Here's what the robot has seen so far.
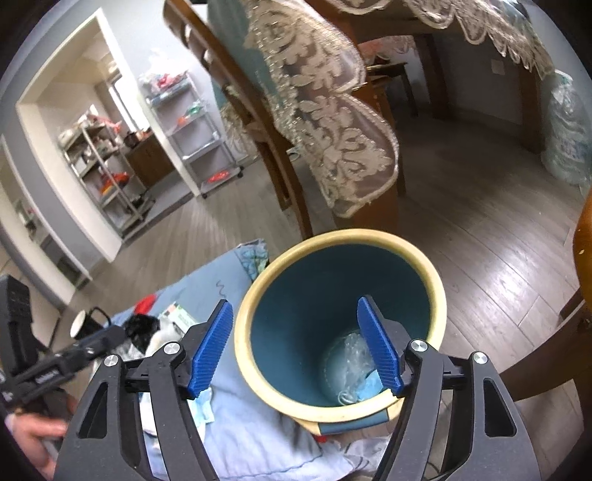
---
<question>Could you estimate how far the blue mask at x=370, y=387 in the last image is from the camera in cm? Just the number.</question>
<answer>34.3</answer>
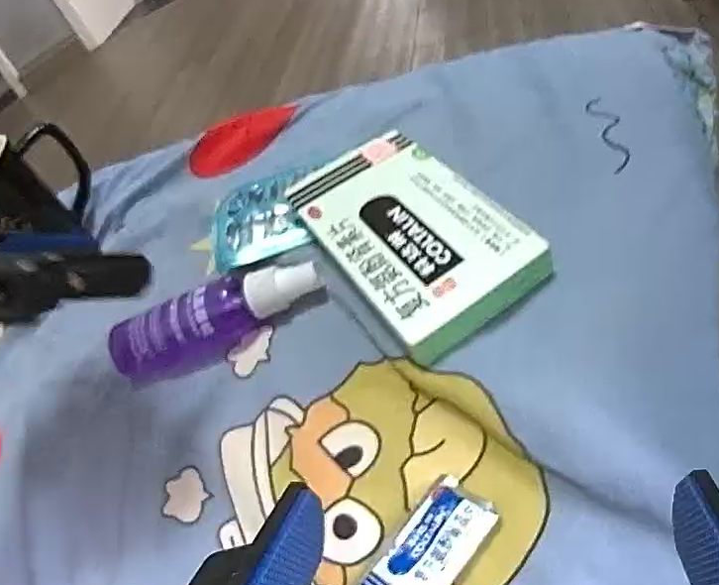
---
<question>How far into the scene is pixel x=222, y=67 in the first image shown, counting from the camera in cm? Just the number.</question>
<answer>37.6</answer>
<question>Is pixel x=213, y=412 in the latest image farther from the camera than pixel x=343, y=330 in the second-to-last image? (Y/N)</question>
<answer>N</answer>
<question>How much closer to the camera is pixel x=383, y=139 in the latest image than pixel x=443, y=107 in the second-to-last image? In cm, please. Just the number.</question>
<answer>72.3</answer>
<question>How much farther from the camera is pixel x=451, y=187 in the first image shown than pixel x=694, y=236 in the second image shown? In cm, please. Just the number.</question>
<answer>45.5</answer>
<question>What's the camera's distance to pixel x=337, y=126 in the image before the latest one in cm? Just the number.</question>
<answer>22.8</answer>
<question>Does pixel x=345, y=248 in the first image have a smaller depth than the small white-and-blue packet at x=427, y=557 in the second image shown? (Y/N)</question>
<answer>N</answer>
